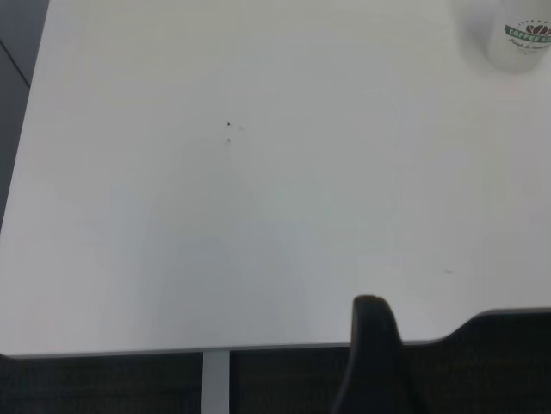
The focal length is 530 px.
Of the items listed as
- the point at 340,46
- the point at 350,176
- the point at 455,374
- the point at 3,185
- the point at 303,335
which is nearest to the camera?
the point at 303,335

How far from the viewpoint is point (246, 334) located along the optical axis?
1.529ft

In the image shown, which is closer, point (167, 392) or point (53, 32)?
point (53, 32)

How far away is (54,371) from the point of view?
1.242m

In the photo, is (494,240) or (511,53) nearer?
(494,240)

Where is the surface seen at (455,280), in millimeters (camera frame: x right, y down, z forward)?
(159, 62, 486)

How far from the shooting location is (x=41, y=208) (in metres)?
0.523

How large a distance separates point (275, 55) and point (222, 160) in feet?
0.492

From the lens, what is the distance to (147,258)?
1.633 ft

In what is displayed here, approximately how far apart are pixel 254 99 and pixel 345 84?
4.04 inches

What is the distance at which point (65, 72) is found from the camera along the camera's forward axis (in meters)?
0.598

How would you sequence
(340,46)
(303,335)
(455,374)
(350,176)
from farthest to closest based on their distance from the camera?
(455,374), (340,46), (350,176), (303,335)

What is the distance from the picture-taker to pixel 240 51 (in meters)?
0.608

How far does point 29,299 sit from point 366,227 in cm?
31.8

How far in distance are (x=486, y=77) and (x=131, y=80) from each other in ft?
1.290

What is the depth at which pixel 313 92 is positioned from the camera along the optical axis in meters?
0.581

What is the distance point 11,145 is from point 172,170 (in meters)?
0.703

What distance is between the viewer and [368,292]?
1.577 feet

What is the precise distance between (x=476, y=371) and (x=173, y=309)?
954mm

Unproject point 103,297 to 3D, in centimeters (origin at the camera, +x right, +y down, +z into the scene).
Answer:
(-16.1, 7.6, 48.2)

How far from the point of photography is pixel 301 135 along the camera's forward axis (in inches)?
21.91

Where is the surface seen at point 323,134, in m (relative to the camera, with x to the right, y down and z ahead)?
(0.044, -0.083, 0.557)

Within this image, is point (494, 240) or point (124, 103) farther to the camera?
point (124, 103)
